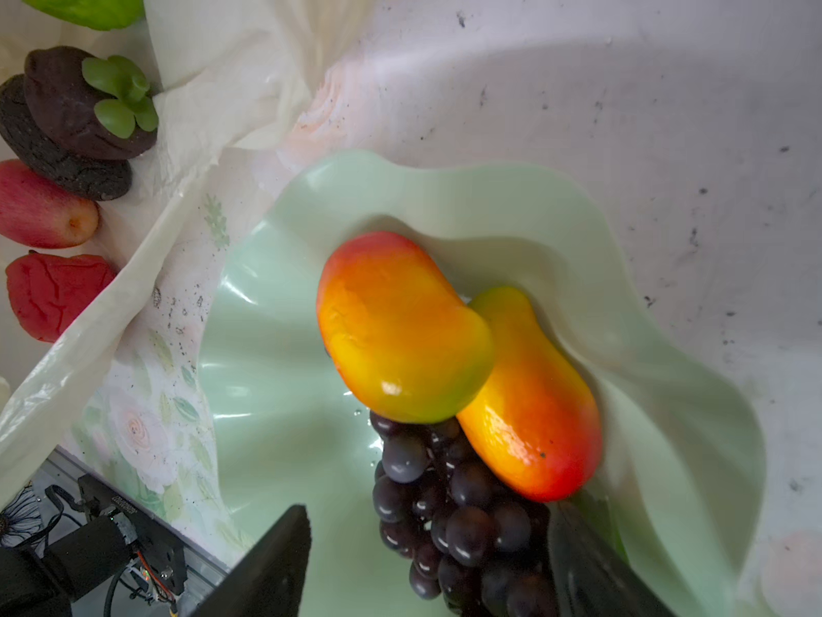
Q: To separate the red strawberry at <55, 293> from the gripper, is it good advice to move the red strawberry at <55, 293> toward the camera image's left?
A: yes
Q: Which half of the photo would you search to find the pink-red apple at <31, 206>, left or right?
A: left
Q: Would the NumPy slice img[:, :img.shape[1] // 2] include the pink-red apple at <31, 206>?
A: yes
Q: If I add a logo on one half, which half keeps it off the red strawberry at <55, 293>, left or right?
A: right
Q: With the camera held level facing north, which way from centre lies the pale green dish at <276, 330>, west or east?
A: west
